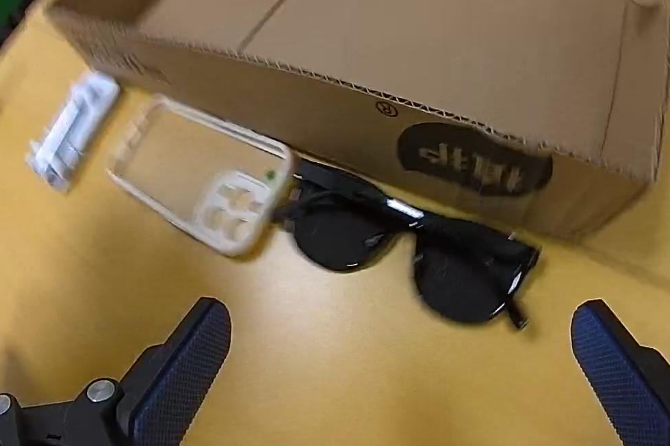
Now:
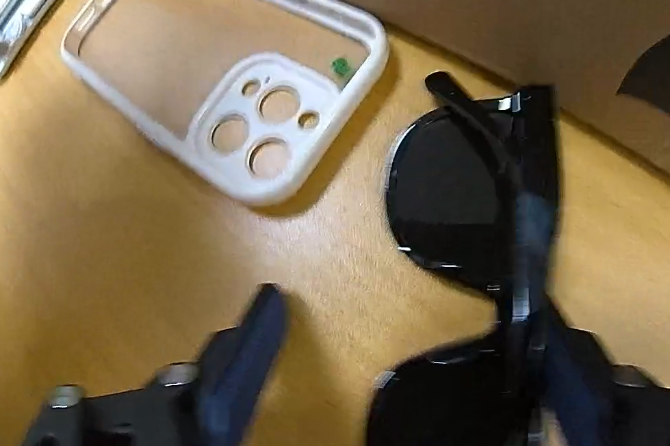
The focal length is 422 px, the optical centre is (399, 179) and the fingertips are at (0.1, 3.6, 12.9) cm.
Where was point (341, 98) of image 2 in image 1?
[272, 192]
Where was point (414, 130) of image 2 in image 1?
[310, 202]
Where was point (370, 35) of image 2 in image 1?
[283, 155]
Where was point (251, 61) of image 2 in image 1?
[222, 174]
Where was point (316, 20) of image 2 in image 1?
[255, 146]
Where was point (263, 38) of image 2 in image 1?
[228, 160]
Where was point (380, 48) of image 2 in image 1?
[289, 162]
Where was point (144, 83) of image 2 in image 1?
[164, 191]
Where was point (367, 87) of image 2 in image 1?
[284, 184]
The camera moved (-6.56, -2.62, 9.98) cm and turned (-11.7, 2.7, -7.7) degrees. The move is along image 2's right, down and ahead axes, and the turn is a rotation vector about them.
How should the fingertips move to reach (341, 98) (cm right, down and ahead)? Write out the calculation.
In image 1: (272, 192)
Lens distortion: too large to triangulate
Depth by eye ≈ 13.5 cm
Right of the camera = (x − centre x) × depth ÷ focal length = (341 − 399) × 13.5 ÷ 422 = -1.9 cm
Down from the camera = (y − centre y) × depth ÷ focal length = (98 − 179) × 13.5 ÷ 422 = -2.6 cm
Offset = (right, down, depth) − fingertips = (-1.9, -2.6, 13.5) − (0.1, 3.6, 12.9) = (-2.0, -6.2, 0.6) cm
Between the fingers? no
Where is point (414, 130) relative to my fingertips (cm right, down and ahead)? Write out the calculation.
In image 1: (310, 202)
Lens distortion: small
Without the rotation = (310, 202) rotated by (11.7, -2.7, 7.7) degrees = (291, 101)
Disparity in x = 291 − 414 = -123 px
Pixels from centre = 291 − 399 = -108 px
Depth = (focal length × move right − pixels from centre × move ahead) ÷ disparity = (422 × (-6.56) − (-108) × 9.98) ÷ (-123) = (-2768.32 − (-1077.84)) ÷ (-123) = -1690.48 ÷ (-123) = 13.7 cm
Right of the camera = (x − centre x) × depth ÷ focal length = (414 − 399) × 13.7 ÷ 422 = 0.5 cm
Down from the camera = (y − centre y) × depth ÷ focal length = (130 − 179) × 13.7 ÷ 422 = -1.6 cm
Offset = (right, down, depth) − fingertips = (0.5, -1.6, 13.7) − (0.1, 3.6, 12.9) = (0.4, -5.2, 0.8) cm
Between the fingers? no
